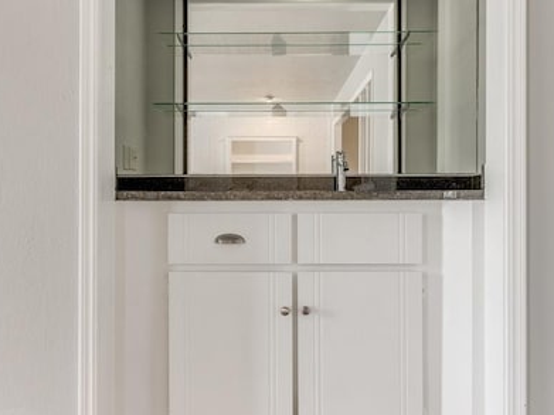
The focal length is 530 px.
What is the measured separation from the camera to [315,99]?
2158 millimetres

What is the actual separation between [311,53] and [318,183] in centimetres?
67

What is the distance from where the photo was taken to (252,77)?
2.18 m

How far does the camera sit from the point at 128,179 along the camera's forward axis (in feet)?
5.48

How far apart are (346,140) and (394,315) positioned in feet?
2.44

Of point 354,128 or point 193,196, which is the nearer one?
point 193,196

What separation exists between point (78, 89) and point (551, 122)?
1.36 m

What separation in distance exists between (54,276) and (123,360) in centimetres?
35

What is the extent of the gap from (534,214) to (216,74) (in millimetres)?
1298

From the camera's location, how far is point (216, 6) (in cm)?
219

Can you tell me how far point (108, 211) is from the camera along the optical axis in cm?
158

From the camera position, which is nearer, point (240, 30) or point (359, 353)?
point (359, 353)

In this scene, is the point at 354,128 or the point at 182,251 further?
the point at 354,128

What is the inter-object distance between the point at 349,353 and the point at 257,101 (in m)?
1.05

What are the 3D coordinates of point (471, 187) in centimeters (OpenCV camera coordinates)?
(61, -6, 170)

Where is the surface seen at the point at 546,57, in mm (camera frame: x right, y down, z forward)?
(768, -430, 1546)

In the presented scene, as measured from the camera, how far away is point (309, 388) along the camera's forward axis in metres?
1.71

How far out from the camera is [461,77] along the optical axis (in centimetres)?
212

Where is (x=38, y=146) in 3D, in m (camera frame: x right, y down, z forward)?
(-0.69, -0.18, 1.50)

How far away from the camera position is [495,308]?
5.16 feet

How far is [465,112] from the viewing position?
2.06 metres
